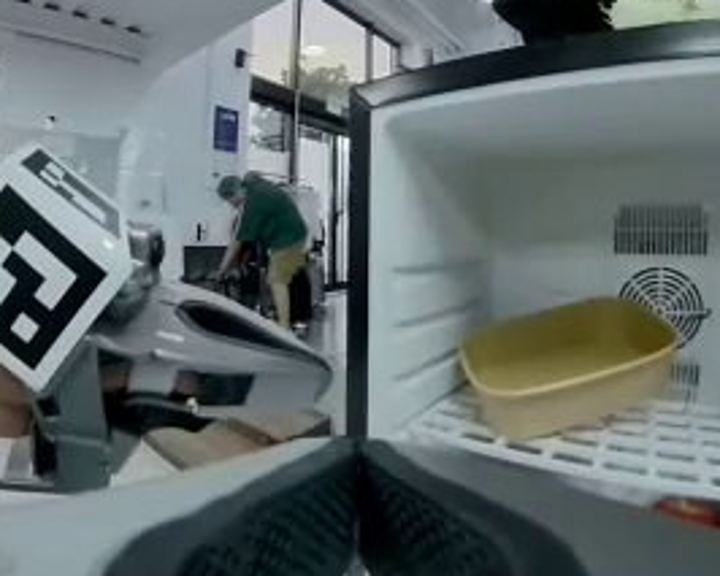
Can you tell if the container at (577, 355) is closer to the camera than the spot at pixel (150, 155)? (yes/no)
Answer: Yes.
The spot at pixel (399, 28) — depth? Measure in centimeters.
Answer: 549.9 cm.
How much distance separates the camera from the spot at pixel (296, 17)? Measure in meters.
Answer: 4.445 m.
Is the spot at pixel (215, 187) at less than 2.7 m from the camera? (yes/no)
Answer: No.
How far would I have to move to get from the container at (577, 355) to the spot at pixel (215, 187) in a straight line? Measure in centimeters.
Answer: 394.0 cm.
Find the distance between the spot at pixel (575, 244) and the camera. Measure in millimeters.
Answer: 383 mm.
